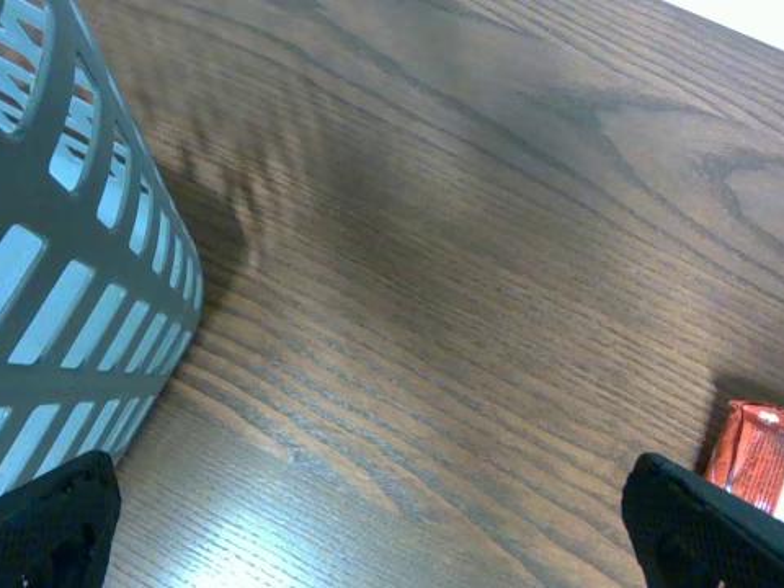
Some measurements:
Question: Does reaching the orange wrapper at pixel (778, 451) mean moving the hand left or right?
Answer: right

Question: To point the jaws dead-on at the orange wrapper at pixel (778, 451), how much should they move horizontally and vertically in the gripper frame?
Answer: 0.191 m to the right, 0.100 m down

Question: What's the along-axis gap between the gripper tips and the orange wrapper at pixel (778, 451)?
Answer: 0.117 m

